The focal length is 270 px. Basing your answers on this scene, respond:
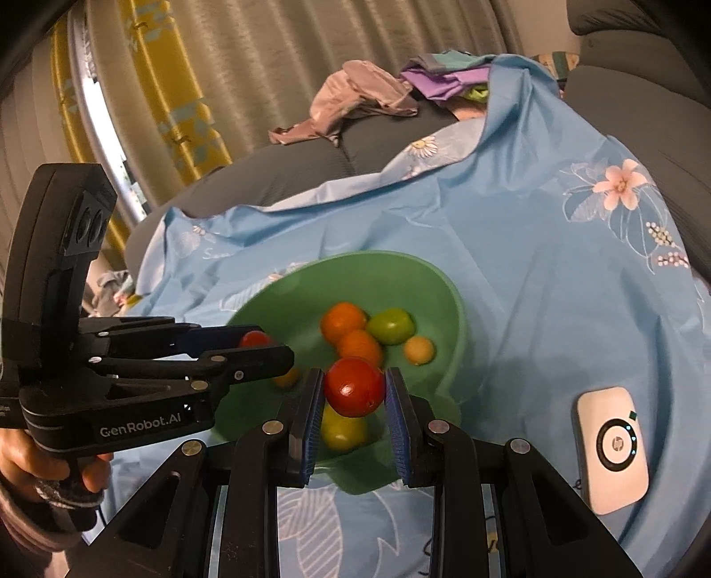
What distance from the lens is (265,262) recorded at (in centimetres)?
49.6

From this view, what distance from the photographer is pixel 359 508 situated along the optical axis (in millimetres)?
150

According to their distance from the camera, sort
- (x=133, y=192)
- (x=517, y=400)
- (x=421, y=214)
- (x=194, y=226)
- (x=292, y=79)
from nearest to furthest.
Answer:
(x=517, y=400) < (x=421, y=214) < (x=194, y=226) < (x=292, y=79) < (x=133, y=192)

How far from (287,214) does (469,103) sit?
49.9 cm

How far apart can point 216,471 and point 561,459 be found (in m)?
0.204

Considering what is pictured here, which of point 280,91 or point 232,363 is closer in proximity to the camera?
point 232,363

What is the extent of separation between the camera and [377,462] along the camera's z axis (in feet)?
0.351

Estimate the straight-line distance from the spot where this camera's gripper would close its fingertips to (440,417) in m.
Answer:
0.045

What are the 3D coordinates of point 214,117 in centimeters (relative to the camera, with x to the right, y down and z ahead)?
(-55.8, -75.1, 79.8)

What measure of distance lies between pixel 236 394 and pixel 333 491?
0.112 meters

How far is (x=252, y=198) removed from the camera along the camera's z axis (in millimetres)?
579

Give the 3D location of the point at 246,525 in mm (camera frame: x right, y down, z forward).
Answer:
(-23, 47, 41)

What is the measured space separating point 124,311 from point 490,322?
973 mm

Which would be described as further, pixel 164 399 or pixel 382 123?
pixel 382 123

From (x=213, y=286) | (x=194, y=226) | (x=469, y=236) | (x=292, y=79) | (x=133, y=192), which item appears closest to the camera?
(x=469, y=236)

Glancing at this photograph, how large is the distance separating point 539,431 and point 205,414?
0.206 metres

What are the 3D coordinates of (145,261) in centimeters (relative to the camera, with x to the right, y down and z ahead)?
(-60.2, -12.5, 61.5)

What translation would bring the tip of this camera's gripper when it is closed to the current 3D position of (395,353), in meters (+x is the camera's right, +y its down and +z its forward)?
(0.037, 0.007, 0.115)

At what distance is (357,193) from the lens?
0.544 m

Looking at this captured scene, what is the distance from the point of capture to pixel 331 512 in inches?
5.97

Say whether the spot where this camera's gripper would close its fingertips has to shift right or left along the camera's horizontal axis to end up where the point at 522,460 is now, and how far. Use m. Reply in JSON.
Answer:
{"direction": "right", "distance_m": 0.046}

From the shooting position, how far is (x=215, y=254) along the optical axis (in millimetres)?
622

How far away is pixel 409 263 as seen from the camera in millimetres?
226

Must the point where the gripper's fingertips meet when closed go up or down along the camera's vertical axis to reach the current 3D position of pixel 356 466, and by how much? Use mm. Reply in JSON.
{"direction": "down", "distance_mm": 35}

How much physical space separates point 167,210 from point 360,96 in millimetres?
600

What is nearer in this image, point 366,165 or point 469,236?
point 469,236

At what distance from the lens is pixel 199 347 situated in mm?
146
